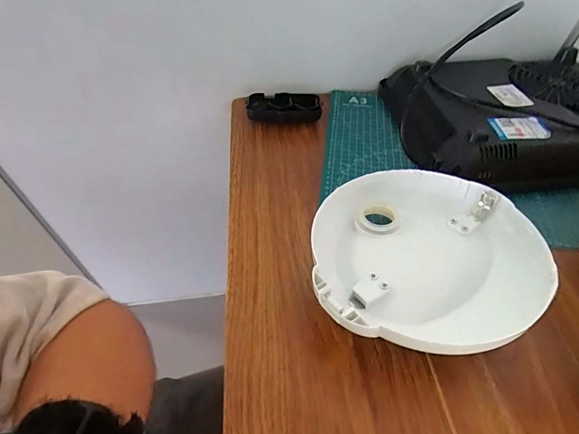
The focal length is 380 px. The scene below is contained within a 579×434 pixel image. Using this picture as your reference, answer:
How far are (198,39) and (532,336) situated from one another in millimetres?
419

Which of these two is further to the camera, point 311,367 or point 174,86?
point 174,86

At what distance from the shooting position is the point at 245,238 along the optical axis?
41.8 cm

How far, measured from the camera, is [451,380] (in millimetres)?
312

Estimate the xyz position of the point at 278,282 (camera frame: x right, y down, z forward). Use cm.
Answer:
(-1.2, 6.5, 38.1)

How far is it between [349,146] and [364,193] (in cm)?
13.5

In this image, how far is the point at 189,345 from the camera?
1.17 meters

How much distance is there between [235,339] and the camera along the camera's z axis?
1.099ft

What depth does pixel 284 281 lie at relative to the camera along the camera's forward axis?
0.38 metres

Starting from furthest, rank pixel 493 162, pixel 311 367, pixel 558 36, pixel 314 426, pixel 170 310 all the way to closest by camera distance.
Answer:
pixel 170 310 → pixel 558 36 → pixel 493 162 → pixel 311 367 → pixel 314 426

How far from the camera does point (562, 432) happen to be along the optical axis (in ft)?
0.96

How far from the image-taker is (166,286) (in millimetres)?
1125

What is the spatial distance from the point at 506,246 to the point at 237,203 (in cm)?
28.5

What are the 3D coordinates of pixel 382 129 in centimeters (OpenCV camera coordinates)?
(13.5, -12.7, 55.4)

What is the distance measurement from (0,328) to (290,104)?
447 millimetres

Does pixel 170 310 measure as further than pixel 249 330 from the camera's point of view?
Yes

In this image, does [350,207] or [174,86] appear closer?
[350,207]

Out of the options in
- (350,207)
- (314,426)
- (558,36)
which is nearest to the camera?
(314,426)

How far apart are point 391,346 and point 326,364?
0.199 feet

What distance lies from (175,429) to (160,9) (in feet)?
1.40

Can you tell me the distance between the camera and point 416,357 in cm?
32.7

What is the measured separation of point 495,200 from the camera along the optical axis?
0.39 meters

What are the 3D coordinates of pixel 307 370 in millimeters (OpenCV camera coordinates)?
(15, 130, 321)
